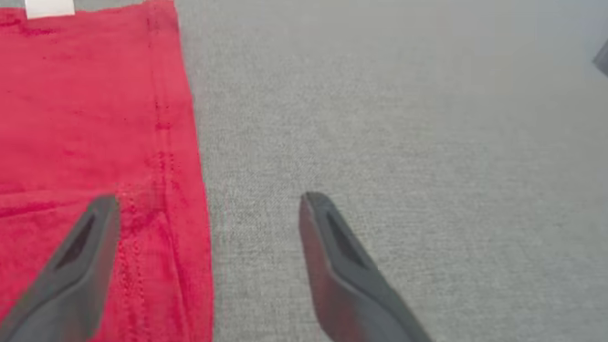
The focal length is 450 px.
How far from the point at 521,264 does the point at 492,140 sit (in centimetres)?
7.4

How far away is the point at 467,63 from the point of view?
0.987 ft

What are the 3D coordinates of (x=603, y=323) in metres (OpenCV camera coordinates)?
(0.105, 0.054, 0.184)

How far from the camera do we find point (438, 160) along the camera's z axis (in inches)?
8.87

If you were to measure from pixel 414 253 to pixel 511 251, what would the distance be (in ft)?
0.134

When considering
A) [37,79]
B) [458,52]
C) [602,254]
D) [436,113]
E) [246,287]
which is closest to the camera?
[246,287]

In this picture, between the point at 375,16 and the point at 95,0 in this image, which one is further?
the point at 375,16

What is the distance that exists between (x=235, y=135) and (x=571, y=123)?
7.42 inches

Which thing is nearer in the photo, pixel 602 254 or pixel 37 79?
pixel 37 79

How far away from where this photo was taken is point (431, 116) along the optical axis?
0.250 metres

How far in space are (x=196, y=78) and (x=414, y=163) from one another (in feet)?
0.367

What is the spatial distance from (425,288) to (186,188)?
0.094 metres

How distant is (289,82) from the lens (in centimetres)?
24.2

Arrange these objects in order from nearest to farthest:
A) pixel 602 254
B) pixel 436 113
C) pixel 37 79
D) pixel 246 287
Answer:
pixel 246 287 < pixel 37 79 < pixel 602 254 < pixel 436 113

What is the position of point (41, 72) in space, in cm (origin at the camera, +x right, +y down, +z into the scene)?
(-11.8, -4.5, 18.6)

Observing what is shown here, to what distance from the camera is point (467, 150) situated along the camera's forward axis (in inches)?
9.25

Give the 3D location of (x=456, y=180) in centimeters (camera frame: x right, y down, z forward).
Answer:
(6.6, 0.4, 21.8)

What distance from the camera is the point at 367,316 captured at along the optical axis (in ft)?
0.255

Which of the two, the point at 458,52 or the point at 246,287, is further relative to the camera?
the point at 458,52

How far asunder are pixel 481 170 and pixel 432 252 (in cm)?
6.1

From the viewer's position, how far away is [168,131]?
18.3 cm

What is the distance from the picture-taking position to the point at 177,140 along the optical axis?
182mm

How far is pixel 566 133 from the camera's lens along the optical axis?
0.269 m
